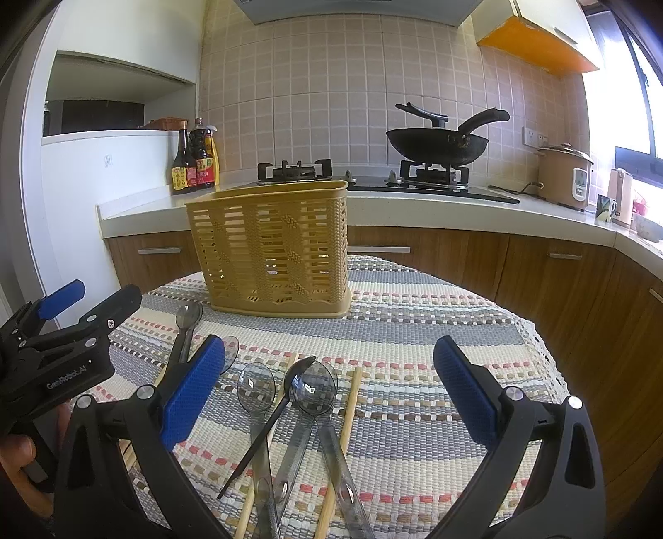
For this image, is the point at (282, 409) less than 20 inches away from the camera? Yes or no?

Yes.

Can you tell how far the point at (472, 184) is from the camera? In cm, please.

About 91.5 centimeters.

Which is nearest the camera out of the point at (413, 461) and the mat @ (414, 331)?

The point at (413, 461).

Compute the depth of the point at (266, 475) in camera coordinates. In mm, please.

About 127 millimeters.

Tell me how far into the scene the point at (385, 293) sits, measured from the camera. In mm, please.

About 333 millimeters.

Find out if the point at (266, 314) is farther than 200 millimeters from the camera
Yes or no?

Yes.

